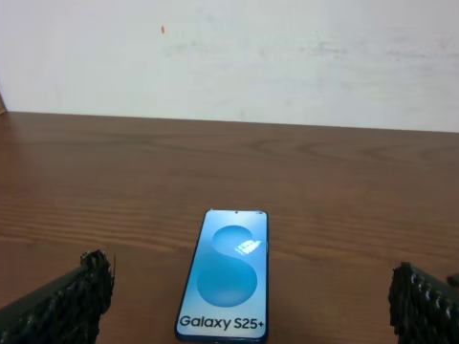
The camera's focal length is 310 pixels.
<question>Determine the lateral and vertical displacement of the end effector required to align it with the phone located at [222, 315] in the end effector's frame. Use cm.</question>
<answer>Move the gripper 2.3 cm left and 14.8 cm down.</answer>
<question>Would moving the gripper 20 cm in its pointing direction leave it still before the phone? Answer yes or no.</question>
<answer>No</answer>
